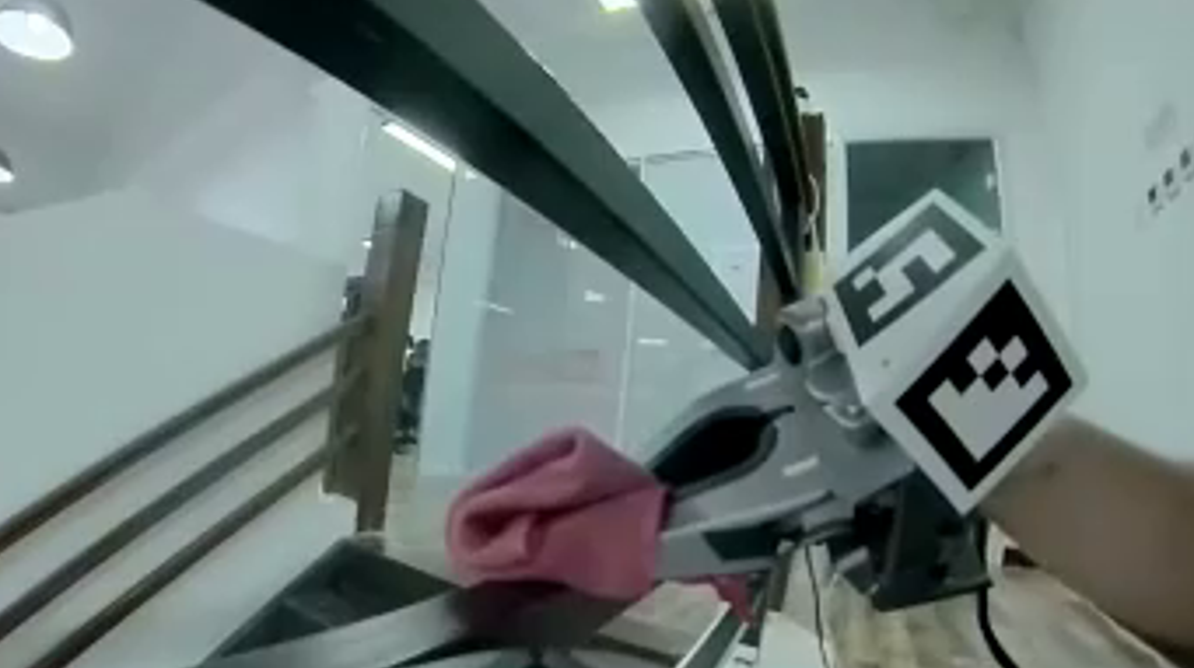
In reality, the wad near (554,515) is 0.083 metres wide.
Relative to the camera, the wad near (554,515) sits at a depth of 0.202 metres.
